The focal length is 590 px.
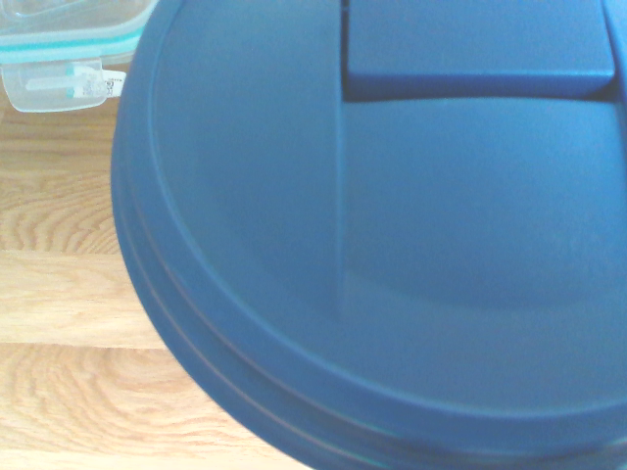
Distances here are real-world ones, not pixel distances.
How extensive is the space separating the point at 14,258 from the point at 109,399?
0.306 ft

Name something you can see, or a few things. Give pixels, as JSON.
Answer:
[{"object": "clear box", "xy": [69, 44]}]

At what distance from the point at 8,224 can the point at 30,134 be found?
57 millimetres

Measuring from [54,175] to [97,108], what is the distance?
4.9 cm

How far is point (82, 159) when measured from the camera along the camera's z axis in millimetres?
342

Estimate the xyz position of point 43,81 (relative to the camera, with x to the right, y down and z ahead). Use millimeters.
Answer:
(-135, -74, 298)

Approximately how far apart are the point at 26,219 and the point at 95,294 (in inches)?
2.35

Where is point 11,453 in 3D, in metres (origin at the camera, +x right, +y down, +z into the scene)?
(-0.142, 0.105, 0.280)

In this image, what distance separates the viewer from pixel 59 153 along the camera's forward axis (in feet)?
1.13

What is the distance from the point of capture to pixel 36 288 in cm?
31.2

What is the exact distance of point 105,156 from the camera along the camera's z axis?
343mm

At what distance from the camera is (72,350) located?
30.0 cm

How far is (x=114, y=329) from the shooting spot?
0.30 meters

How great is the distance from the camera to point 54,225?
0.33 metres

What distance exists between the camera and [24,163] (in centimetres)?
34.0
